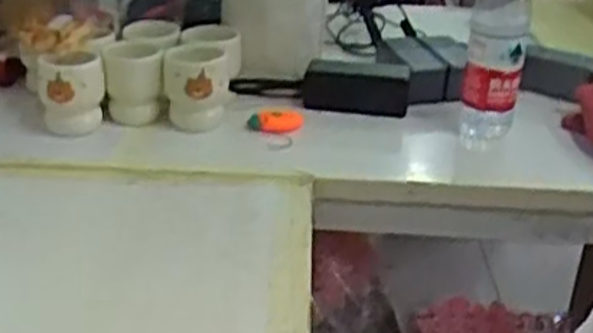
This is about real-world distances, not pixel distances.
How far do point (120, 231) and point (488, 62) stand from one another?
454mm

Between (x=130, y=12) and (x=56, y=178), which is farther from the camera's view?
(x=130, y=12)

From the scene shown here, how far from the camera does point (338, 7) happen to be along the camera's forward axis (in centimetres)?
127.6

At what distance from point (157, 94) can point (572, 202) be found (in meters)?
0.473

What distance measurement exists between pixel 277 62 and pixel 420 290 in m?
0.659

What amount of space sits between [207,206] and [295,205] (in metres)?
0.090

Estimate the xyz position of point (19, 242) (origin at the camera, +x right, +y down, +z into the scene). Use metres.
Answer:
(-0.252, 0.070, 0.734)

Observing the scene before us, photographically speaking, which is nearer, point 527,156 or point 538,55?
point 527,156

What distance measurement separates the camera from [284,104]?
1040 mm

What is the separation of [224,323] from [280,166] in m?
0.295

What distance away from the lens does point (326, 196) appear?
887 millimetres

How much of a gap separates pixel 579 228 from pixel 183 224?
0.441 m

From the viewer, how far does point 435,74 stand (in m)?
1.058

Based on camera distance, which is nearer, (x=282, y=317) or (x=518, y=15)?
(x=282, y=317)

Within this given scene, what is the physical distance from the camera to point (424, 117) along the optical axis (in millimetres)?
1052

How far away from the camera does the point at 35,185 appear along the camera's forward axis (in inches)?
33.52

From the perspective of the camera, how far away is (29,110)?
0.981m

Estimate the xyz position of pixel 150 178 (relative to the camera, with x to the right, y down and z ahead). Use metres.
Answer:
(-0.157, 0.012, 0.882)

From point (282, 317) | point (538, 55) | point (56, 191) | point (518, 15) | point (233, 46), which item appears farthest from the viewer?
point (538, 55)

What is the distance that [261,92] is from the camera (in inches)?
40.87

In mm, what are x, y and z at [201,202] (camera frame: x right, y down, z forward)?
(-94, 36, 816)

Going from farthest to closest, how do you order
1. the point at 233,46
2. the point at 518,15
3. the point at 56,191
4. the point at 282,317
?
the point at 233,46
the point at 518,15
the point at 56,191
the point at 282,317

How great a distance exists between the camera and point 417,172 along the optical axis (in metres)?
0.970
